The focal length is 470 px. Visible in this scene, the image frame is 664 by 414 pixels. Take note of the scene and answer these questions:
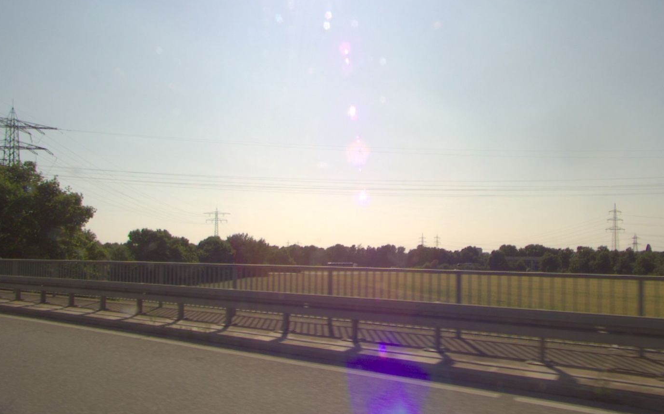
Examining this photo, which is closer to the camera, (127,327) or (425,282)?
(425,282)

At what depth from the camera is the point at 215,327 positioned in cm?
807

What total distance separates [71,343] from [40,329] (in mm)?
1715

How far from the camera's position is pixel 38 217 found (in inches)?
1001

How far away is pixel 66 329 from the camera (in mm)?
8667

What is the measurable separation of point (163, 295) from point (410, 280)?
15.3 feet

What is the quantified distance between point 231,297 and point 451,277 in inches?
143

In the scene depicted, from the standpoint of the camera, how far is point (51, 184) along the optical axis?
84.9 feet

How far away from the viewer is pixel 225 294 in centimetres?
800

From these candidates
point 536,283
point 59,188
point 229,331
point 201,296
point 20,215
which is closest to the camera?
point 536,283

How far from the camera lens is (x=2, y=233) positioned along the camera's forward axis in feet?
78.0

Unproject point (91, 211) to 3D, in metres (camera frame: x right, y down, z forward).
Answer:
(-13.57, 0.32, 28.01)

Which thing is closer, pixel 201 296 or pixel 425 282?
pixel 425 282

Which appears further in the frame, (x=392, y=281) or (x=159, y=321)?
(x=159, y=321)

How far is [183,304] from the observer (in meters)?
9.21

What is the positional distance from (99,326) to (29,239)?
20214mm

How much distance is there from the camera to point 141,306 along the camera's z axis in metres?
9.92

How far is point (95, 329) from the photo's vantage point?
8590 millimetres

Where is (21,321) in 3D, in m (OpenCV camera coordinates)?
(-6.09, 2.19, 9.68)

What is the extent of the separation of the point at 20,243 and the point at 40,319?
1653cm

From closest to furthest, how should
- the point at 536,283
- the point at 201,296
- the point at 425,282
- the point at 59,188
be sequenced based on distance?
the point at 536,283
the point at 425,282
the point at 201,296
the point at 59,188

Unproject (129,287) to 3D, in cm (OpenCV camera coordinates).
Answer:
(-400, 156, 964)

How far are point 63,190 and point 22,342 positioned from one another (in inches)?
845
